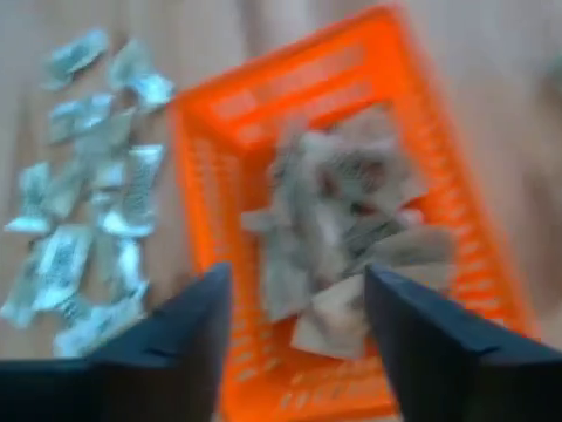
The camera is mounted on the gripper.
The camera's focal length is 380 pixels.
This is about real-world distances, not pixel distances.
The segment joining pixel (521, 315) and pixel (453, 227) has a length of 4.3cm.
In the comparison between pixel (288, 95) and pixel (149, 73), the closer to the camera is pixel (288, 95).
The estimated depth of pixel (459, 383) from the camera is 6.4cm.
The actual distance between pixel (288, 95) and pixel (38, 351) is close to 23.4cm.
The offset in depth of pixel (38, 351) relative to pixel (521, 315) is 12.4cm.
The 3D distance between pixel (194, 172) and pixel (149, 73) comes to 13.3cm.
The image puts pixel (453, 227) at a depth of 15.6cm.
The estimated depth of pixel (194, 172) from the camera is 17.9cm.
